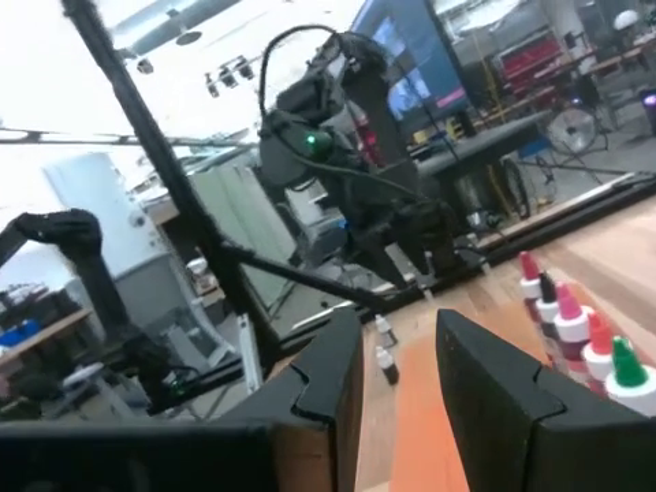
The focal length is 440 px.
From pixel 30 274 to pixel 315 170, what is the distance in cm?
472.6

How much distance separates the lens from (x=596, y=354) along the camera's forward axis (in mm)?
252

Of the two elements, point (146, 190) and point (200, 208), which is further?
point (146, 190)

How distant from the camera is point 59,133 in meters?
3.854

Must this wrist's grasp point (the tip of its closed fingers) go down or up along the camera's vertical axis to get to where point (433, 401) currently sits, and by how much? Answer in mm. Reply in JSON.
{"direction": "down", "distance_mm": 147}

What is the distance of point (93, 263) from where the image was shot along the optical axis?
884 mm

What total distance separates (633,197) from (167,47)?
15.535 feet

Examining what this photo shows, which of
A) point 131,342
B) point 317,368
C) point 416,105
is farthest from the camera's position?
point 416,105

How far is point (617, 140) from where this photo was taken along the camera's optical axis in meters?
4.208

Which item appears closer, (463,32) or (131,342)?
(131,342)

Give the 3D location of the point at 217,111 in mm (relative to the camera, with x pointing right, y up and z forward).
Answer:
(-1137, 1403, 4725)

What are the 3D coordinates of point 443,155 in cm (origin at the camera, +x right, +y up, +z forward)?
(33.4, 26.2, 126.5)

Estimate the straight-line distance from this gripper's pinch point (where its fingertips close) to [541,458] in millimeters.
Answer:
54

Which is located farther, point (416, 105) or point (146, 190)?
point (146, 190)

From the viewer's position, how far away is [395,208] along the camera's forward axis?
51.5 cm

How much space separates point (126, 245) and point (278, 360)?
3.633 meters

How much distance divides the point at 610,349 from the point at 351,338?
0.225 m

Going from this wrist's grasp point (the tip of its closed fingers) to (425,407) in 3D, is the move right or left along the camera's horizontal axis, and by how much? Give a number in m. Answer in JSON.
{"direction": "right", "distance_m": 0.086}

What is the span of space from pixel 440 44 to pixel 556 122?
150.99 inches

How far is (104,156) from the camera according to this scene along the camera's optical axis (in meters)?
4.015

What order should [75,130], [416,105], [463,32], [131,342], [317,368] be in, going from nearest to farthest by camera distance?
[317,368]
[131,342]
[416,105]
[75,130]
[463,32]

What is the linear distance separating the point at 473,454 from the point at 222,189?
16.523 ft

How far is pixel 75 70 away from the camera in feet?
12.213

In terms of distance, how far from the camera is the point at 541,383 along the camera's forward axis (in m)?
0.066

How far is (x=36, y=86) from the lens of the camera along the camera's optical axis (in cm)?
356.9

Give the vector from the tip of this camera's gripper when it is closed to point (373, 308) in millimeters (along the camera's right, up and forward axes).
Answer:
(64, -90, 675)

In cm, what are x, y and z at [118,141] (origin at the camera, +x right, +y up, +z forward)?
(-191.8, 96.0, 421.0)
